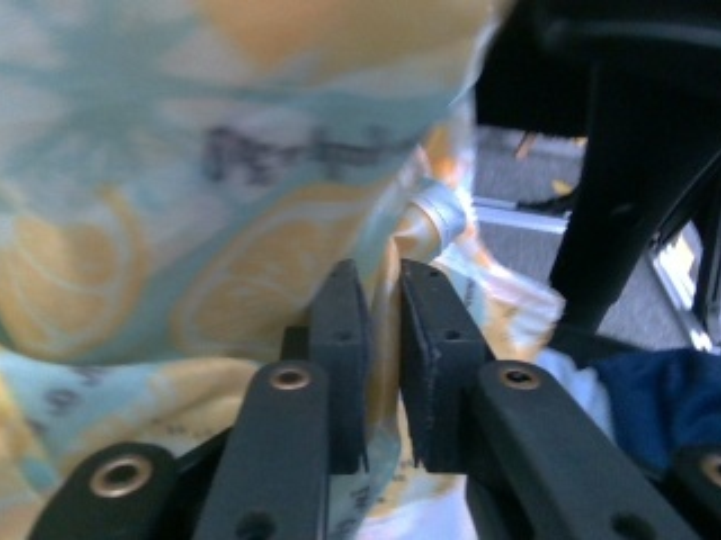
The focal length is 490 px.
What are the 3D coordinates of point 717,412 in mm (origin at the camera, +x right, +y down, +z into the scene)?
(186, 75, 267)

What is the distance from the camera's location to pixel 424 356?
8.0cm

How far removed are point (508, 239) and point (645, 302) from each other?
13.89 inches

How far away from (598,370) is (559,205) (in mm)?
1117

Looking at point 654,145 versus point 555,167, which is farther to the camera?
point 555,167

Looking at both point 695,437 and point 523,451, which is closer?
point 523,451

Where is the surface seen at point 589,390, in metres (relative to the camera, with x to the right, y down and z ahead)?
(0.135, 0.071, 0.297)

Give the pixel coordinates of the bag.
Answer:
(131, 169)

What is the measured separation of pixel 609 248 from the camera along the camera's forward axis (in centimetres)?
41.3

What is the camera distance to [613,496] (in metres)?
0.05

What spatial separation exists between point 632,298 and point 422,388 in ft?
4.33

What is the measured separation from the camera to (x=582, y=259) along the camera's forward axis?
430mm

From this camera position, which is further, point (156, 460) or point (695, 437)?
point (695, 437)

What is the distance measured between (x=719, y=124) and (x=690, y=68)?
65 mm

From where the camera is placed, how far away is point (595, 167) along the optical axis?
371 millimetres

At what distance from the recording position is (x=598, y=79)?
0.33 meters

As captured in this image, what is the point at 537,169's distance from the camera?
1.51 meters

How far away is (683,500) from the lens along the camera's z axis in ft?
0.18
